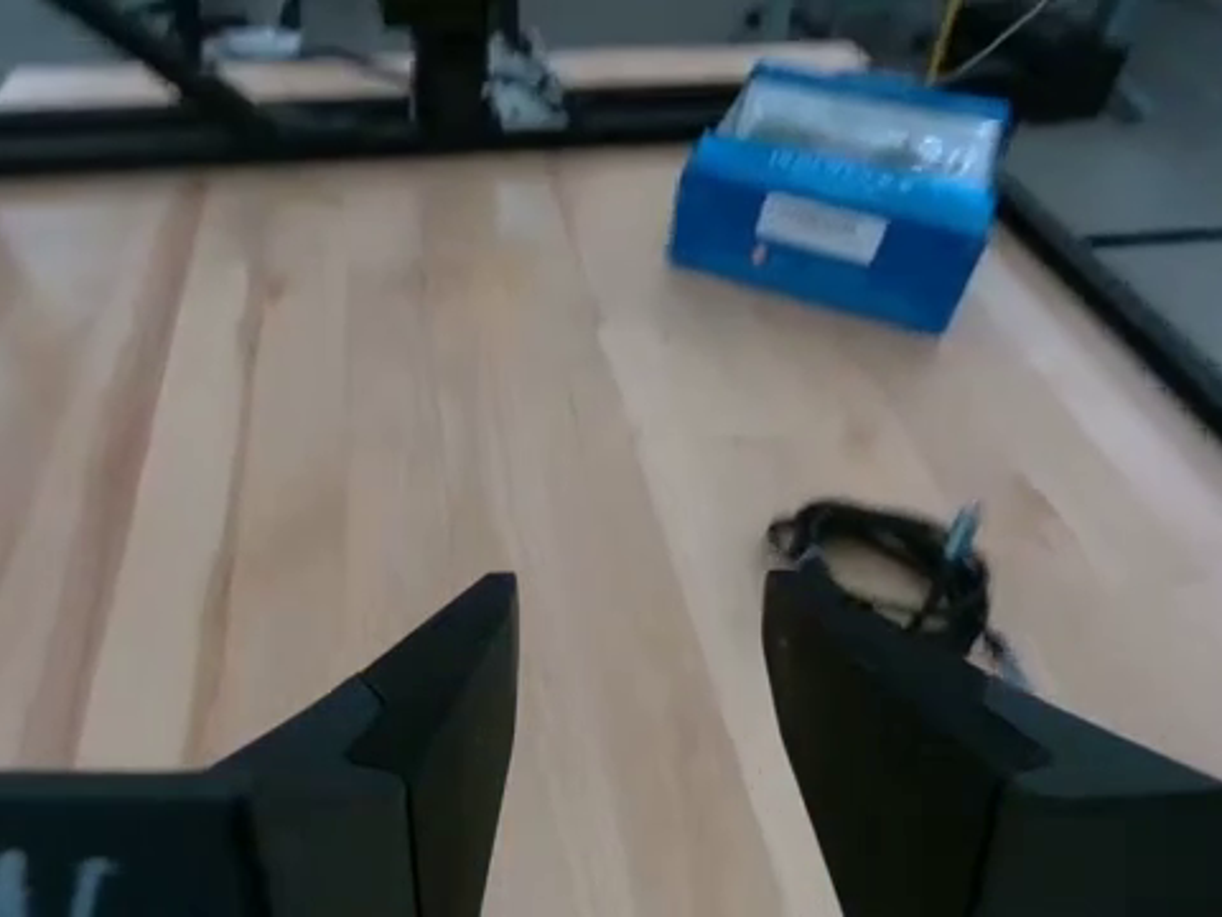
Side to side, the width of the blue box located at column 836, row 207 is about 6.4 inches.
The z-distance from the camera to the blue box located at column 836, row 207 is 17.3 inches.
